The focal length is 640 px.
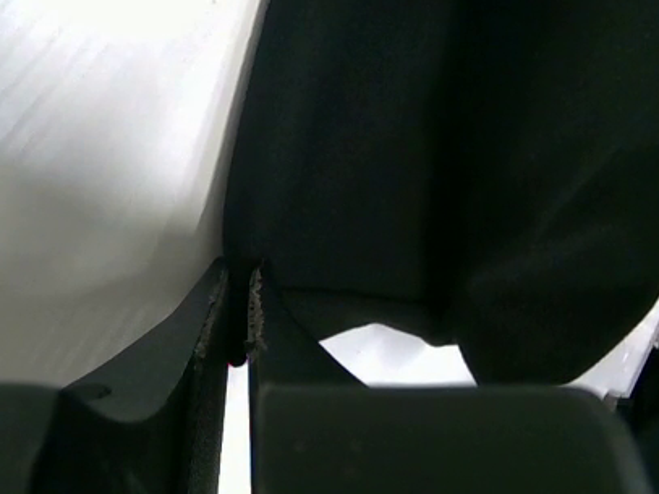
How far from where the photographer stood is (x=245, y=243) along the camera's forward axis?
14.5 centimetres

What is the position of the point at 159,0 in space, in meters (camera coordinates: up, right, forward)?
(0.044, -0.031, 0.109)

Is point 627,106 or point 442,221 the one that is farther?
point 442,221

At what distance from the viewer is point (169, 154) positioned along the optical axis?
12.5cm

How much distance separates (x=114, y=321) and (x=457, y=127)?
10.8 centimetres

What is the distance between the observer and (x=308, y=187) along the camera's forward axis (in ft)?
0.502

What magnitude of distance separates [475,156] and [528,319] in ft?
0.161

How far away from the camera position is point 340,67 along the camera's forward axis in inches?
5.77

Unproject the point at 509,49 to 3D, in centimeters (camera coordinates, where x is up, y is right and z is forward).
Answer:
(5.4, 4.8, 17.3)

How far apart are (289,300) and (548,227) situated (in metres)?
0.075

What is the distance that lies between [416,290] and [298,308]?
46 mm

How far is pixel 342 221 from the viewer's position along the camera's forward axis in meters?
0.166

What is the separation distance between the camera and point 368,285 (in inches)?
7.21

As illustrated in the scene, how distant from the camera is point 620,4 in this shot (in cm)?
16.3

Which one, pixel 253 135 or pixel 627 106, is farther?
pixel 627 106

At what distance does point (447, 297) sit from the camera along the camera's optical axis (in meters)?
0.201

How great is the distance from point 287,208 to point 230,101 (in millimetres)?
30

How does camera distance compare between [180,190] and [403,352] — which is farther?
[403,352]

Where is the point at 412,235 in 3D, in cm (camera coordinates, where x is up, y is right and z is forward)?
(0.4, 2.4, 18.9)

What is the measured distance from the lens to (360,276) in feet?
0.589

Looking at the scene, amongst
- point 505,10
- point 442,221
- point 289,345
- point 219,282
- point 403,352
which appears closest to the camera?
point 289,345

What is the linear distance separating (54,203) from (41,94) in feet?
0.064

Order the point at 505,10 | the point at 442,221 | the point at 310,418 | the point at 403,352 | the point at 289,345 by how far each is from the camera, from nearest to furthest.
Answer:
the point at 310,418 < the point at 289,345 < the point at 505,10 < the point at 442,221 < the point at 403,352
